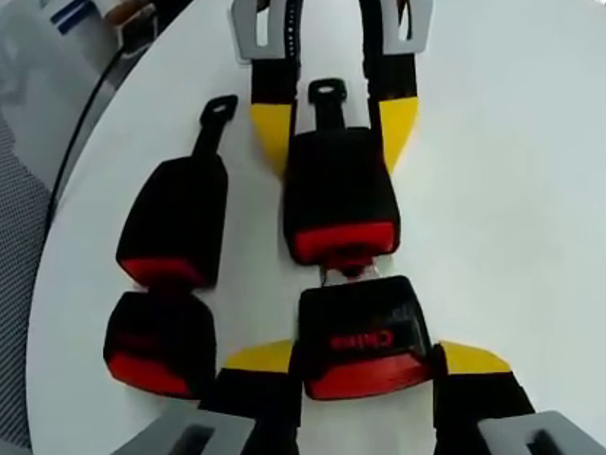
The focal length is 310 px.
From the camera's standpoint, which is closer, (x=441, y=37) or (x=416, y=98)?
(x=416, y=98)

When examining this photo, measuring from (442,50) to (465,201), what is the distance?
0.621 feet

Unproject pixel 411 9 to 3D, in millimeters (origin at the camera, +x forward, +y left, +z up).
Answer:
(114, -48, 104)

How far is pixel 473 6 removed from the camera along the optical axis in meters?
0.315

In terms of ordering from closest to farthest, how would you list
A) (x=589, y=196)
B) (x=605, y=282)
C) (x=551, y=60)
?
(x=605, y=282) → (x=589, y=196) → (x=551, y=60)

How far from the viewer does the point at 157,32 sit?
1.212 metres

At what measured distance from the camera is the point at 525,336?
4.56 inches

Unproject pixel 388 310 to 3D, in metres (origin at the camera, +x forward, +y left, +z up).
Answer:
(0.111, -0.032, -0.032)

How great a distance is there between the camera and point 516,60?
0.232 meters

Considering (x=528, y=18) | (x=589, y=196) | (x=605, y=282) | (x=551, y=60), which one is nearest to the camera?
(x=605, y=282)

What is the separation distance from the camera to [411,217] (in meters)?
0.160

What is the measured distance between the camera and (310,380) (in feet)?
0.346

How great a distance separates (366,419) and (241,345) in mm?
66

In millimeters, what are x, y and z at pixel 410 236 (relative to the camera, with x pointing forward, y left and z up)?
(155, -56, -5)

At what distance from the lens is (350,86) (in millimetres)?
226

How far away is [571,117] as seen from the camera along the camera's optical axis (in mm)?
182

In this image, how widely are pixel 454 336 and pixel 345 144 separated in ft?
0.365

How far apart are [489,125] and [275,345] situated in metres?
0.203

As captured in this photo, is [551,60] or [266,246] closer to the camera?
[266,246]

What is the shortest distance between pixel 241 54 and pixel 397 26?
0.253 ft

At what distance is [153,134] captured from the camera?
0.233 meters

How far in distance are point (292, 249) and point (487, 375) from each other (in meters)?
0.096

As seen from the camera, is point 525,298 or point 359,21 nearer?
point 525,298
